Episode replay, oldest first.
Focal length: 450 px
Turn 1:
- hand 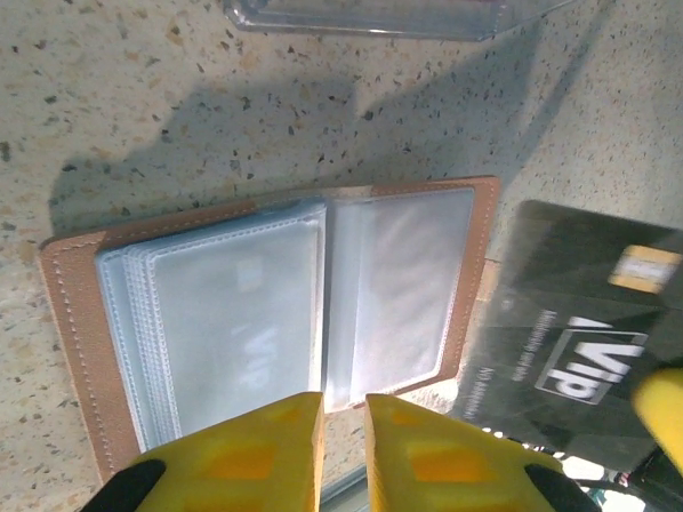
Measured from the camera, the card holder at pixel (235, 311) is 0.134 m away.
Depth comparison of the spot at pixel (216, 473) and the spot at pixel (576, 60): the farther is the spot at pixel (576, 60).
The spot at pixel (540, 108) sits 0.212 m from the camera.
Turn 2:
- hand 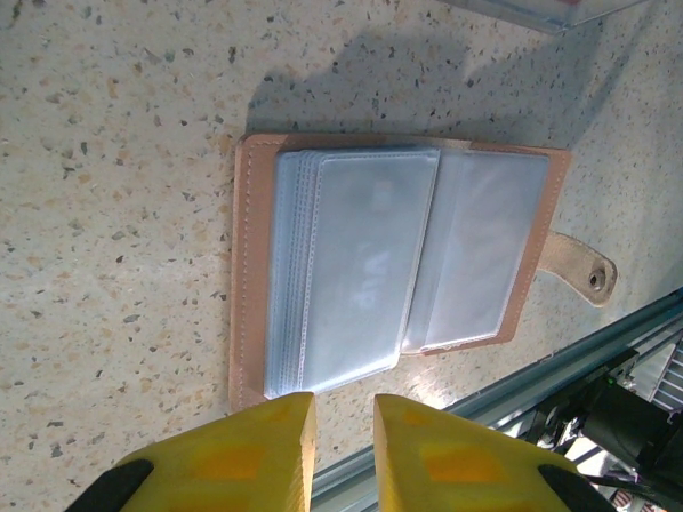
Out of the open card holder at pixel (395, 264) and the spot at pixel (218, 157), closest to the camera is the spot at pixel (218, 157).
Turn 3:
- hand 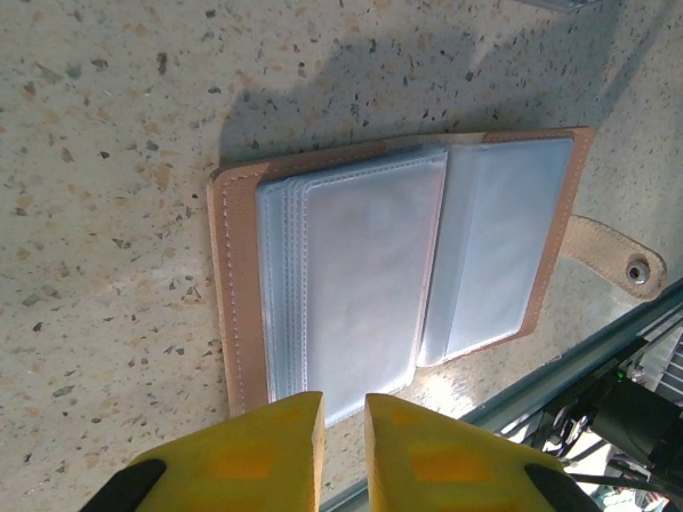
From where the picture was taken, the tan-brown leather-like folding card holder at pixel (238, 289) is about 0.122 m away.
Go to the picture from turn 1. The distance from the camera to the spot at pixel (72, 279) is 0.110 m.
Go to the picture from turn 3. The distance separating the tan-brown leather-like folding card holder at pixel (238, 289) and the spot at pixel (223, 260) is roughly 0.010 m.
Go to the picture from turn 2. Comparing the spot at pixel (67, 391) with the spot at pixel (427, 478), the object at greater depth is the spot at pixel (67, 391).
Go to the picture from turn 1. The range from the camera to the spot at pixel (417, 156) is 0.176 m.
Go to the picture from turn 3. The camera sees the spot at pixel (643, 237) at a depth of 0.350 m.
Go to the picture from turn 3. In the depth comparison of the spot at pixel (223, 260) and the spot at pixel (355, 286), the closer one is the spot at pixel (223, 260).
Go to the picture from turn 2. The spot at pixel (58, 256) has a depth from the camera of 0.115 m.
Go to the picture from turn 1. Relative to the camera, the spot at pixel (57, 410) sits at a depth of 0.129 m.
